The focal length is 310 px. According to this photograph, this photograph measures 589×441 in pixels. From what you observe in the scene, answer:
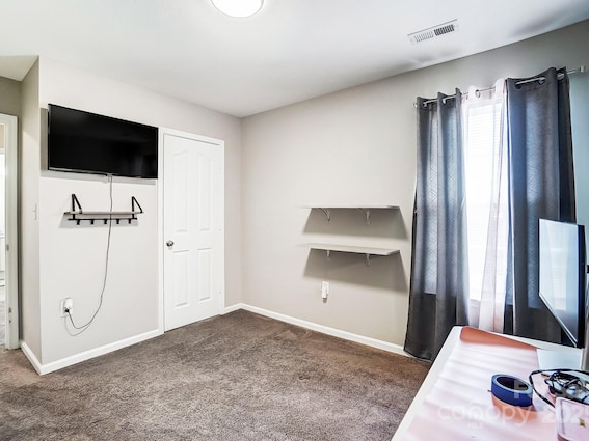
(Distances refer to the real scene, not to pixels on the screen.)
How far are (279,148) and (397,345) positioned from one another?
241 cm

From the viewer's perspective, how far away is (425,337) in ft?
8.61

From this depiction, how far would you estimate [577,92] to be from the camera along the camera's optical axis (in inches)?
81.0

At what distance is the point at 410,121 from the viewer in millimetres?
2744

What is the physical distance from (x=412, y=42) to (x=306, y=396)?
2.63 metres

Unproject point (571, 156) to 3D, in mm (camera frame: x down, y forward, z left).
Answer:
(-408, 2021, -1754)

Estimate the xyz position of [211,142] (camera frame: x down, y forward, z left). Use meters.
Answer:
(-0.93, 3.73, 0.99)

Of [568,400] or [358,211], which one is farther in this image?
[358,211]

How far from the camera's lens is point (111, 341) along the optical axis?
286 cm

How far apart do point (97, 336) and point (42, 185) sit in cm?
137

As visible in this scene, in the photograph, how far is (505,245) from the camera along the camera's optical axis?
7.37ft

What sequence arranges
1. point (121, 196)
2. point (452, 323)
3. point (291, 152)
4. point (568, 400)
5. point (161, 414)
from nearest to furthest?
point (568, 400)
point (161, 414)
point (452, 323)
point (121, 196)
point (291, 152)

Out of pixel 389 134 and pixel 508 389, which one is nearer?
pixel 508 389

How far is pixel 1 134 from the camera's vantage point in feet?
13.7

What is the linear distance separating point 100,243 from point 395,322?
8.99ft

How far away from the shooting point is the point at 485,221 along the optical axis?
93.4 inches

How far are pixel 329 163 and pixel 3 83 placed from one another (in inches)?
122

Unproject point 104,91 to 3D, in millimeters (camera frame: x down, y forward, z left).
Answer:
(-1159, 2792, 1710)

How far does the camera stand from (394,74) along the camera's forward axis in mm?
2794

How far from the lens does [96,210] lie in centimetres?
273

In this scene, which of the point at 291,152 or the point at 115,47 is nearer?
the point at 115,47

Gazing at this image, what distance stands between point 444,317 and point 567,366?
1.27 metres

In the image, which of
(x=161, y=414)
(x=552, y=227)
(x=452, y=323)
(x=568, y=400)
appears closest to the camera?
(x=568, y=400)
